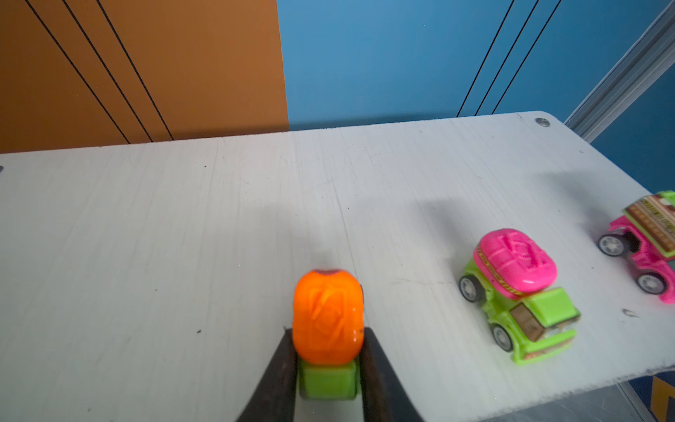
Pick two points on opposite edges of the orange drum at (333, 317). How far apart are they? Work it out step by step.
Real span ≈ 2.3 cm
Edges: (293, 317), (362, 317)
Apparent span = 362 - 293 = 69 px
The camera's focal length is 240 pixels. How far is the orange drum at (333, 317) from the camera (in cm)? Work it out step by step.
Depth = focal length × real span / apparent span = 240 × 2.3 / 69 = 8.0 cm
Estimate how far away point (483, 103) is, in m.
0.442
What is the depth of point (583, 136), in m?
0.483
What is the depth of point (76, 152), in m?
0.186
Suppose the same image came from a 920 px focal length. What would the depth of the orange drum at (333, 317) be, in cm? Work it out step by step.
Depth = focal length × real span / apparent span = 920 × 2.3 / 69 = 30.7 cm
